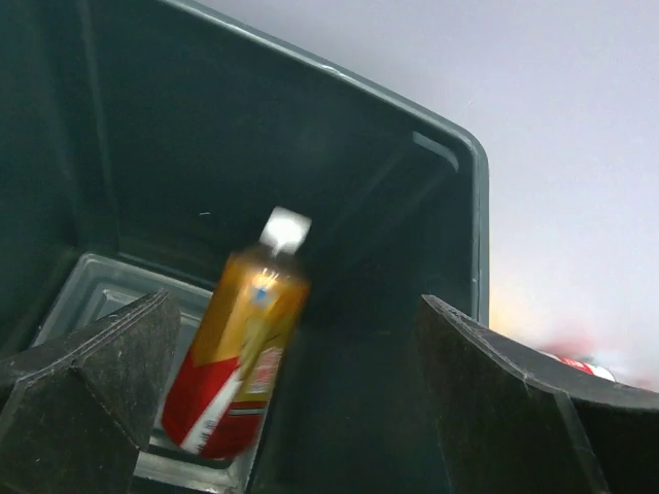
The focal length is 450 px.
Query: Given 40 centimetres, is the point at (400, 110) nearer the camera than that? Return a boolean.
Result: true
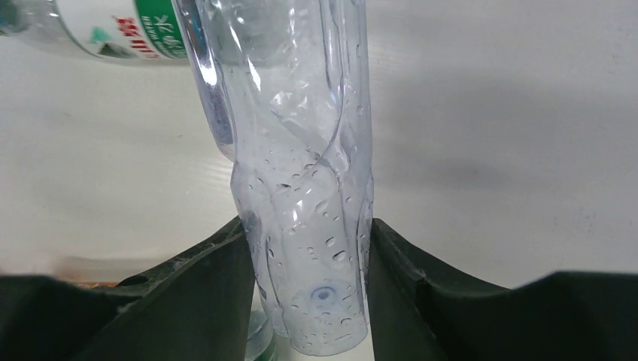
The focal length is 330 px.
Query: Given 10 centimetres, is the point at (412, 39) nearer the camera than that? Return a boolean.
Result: false
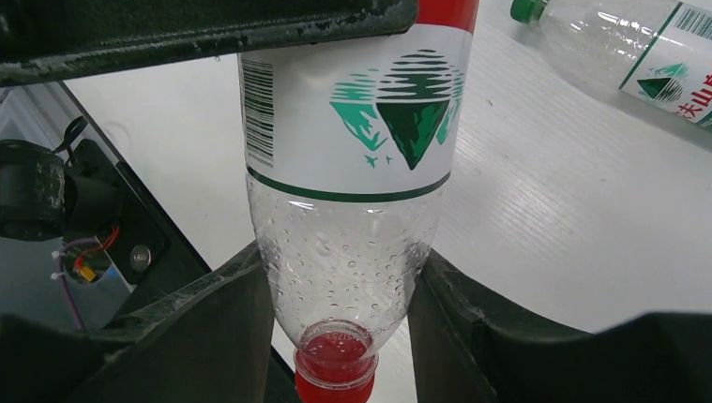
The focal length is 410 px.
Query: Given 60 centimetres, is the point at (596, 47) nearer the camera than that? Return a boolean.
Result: true
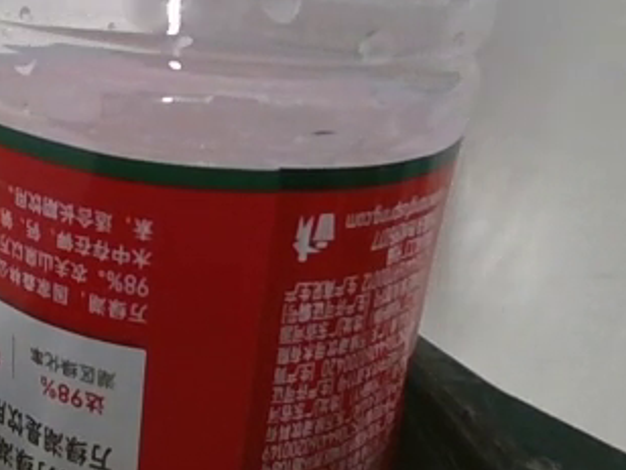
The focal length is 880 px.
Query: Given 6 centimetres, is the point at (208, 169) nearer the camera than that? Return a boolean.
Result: false
